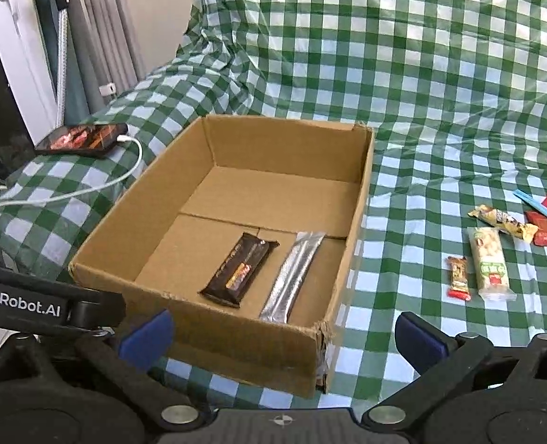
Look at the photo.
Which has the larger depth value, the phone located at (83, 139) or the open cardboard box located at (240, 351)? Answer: The phone.
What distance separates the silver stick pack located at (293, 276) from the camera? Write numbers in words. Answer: Sixteen inches.
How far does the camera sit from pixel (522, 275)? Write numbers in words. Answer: Sixteen inches.
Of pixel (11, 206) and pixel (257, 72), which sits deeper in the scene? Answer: Pixel (257, 72).
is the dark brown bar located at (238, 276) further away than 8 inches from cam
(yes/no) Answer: Yes.
